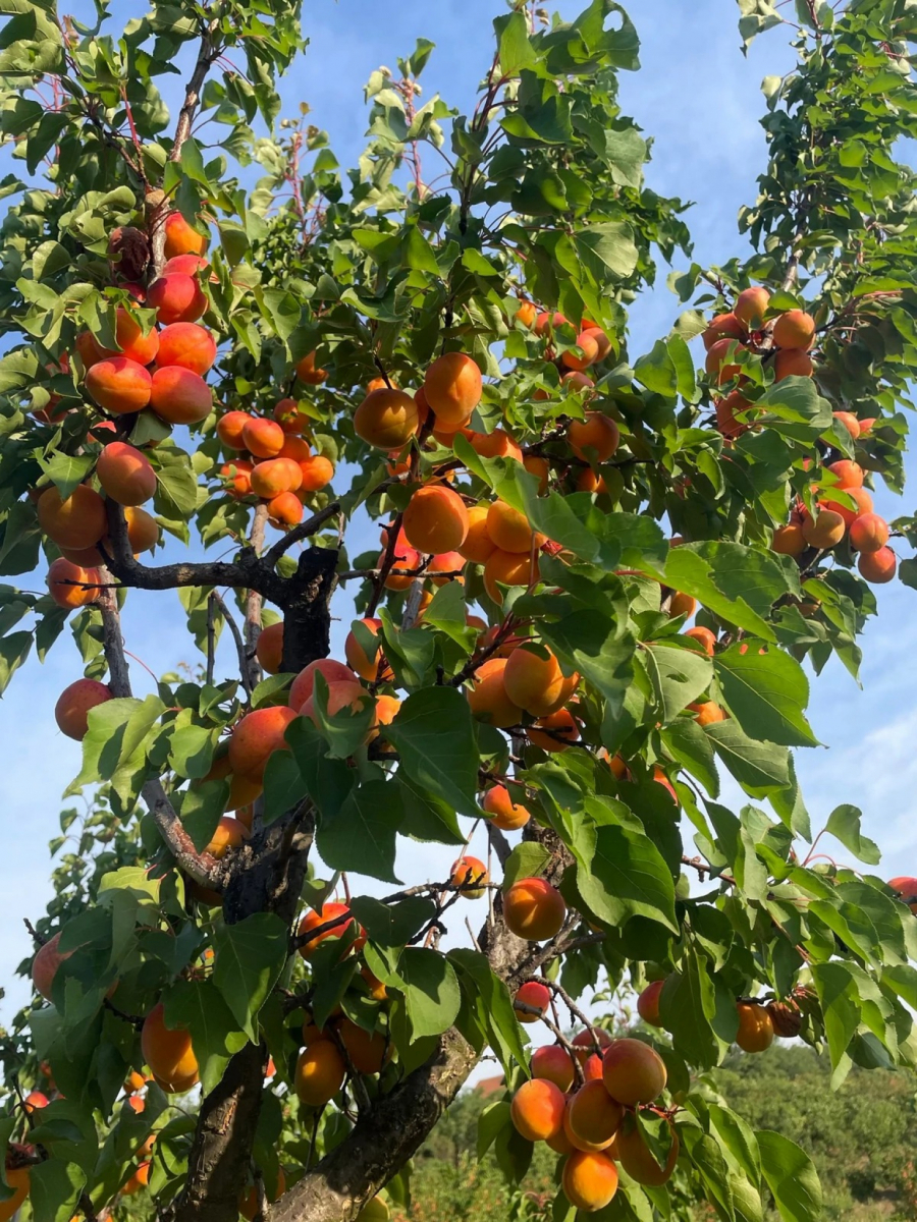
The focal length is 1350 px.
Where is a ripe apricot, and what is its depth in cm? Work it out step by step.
Location: (167, 1051)
Edge pixels: (151, 1010), (184, 1089)
Span in the image = √((184 − 151)² + (1089 − 1010)²) = 86 px
Actual span ≈ 5.1 cm
Depth = focal length × actual span / span in the image = 1350 × 5.1 / 86 = 80.1 cm
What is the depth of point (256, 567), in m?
0.906
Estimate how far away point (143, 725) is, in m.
0.745
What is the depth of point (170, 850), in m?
0.849
